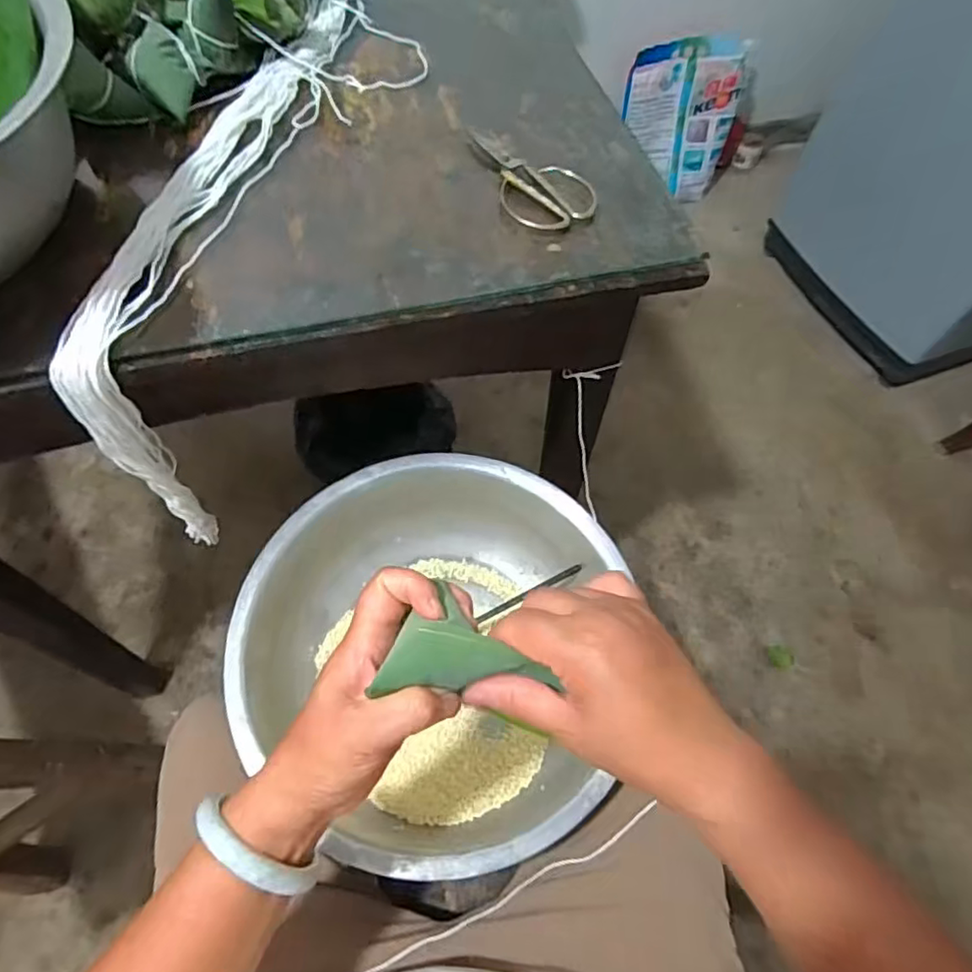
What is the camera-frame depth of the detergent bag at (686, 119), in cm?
157.4
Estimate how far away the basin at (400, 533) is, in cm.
57.4
